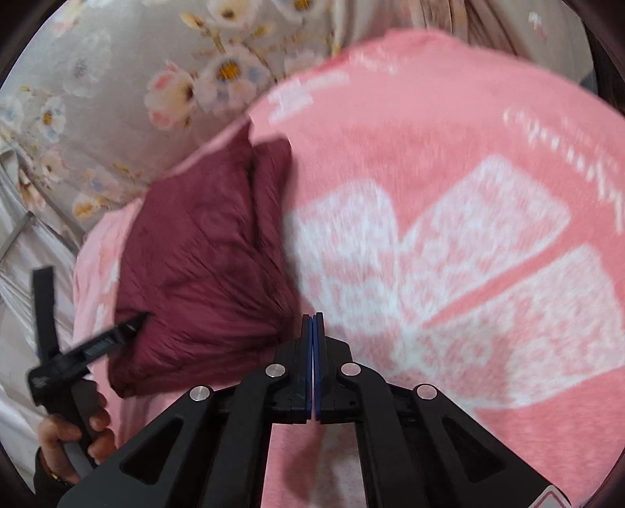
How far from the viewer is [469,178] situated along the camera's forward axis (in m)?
0.15

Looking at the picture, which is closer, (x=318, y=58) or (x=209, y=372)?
(x=209, y=372)

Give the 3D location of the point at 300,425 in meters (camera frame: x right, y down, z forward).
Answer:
(-0.007, 0.091, 0.114)

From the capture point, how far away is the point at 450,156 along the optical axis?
6.48 inches

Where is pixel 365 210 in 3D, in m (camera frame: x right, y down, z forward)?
(0.039, -0.040, 0.178)

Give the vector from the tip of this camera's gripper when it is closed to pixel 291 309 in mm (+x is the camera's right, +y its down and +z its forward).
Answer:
(-15, -7, 20)

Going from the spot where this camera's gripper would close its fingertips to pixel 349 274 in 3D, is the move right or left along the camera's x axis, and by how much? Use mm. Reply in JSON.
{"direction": "right", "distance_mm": 22}

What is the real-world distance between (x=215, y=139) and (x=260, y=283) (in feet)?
2.27

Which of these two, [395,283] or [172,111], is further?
[172,111]

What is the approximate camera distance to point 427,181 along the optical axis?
0.16m

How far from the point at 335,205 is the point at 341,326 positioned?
0.340 ft

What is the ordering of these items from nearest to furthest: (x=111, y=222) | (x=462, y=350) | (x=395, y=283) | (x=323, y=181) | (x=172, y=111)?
(x=462, y=350)
(x=395, y=283)
(x=323, y=181)
(x=172, y=111)
(x=111, y=222)

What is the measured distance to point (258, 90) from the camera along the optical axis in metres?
0.59

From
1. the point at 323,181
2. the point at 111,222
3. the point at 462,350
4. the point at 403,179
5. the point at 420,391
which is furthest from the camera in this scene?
the point at 111,222

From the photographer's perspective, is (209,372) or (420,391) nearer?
(420,391)

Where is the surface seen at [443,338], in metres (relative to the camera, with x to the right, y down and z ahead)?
(0.065, 0.038, 0.106)

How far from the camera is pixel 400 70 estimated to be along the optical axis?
0.35 meters

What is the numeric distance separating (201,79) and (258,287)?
67.3cm

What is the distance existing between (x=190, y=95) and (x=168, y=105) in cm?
7.0

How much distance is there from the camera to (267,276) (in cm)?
15.3

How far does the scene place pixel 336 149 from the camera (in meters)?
0.25

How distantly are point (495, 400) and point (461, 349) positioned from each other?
34 millimetres

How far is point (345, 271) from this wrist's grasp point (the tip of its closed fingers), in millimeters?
47

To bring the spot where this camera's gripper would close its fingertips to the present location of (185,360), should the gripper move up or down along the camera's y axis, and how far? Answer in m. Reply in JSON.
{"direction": "down", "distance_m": 0.030}

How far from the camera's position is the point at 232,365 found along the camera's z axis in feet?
0.48

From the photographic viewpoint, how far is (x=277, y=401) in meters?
0.07

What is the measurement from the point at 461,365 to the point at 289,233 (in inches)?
6.44
